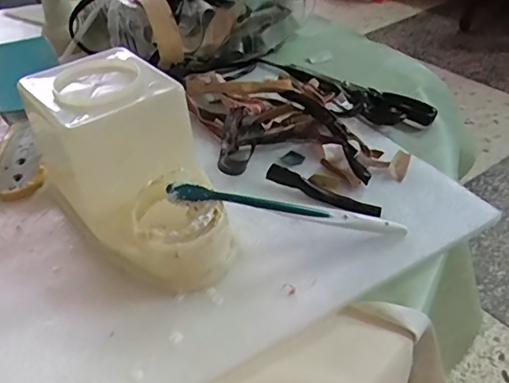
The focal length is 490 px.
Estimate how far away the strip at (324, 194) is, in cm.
42.9
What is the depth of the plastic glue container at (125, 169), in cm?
39.1
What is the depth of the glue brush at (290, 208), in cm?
37.7
